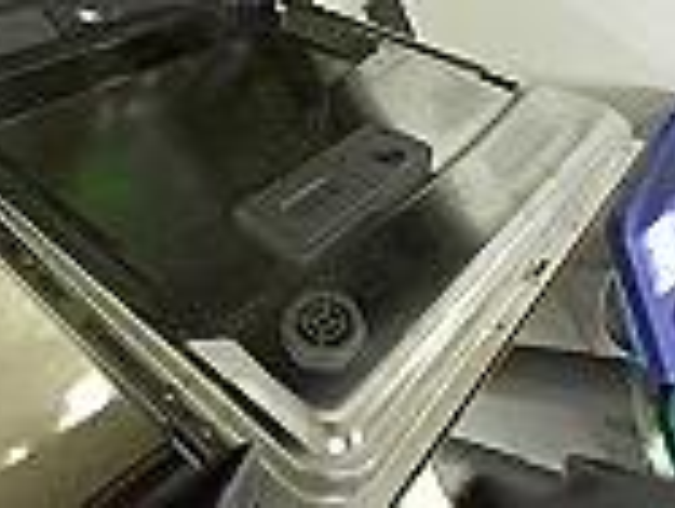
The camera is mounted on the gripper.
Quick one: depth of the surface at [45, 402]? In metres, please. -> Around 0.783 metres.
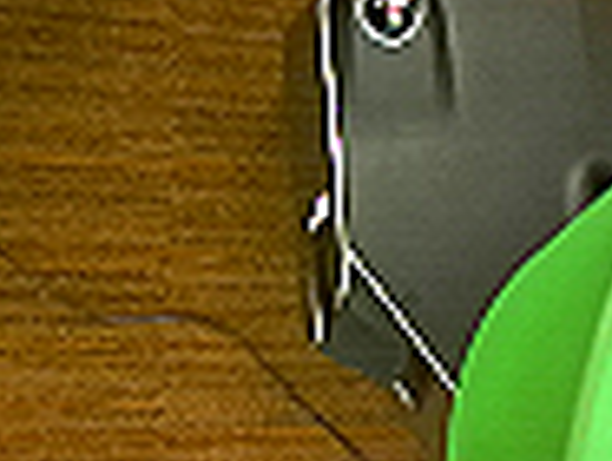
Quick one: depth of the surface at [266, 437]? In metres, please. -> Around 0.725 metres.
